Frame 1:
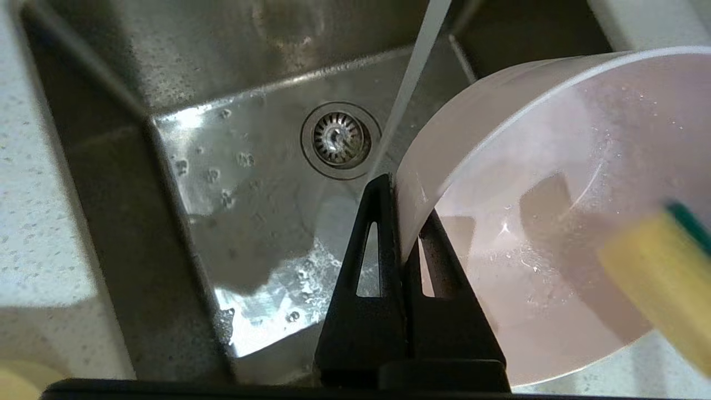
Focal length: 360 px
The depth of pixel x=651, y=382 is thirty centimetres.
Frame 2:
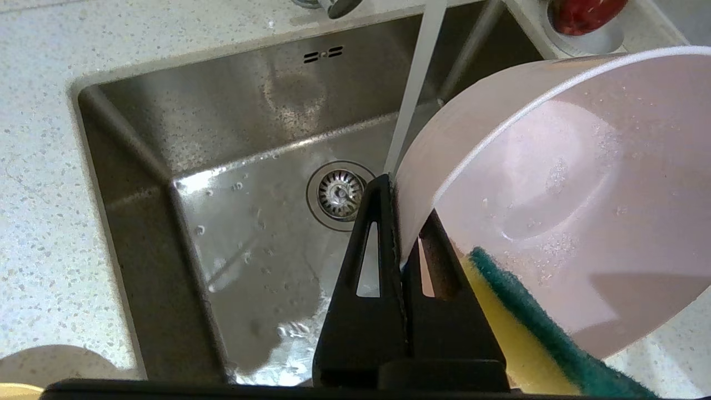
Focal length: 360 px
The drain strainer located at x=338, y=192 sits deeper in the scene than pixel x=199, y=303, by ten centimetres.
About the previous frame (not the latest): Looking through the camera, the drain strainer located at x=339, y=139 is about fifty-two centimetres away.
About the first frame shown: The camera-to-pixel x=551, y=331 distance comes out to sixteen centimetres.
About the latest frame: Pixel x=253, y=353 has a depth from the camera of forty-six centimetres.
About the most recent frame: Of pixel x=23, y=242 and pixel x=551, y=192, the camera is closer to pixel x=551, y=192.
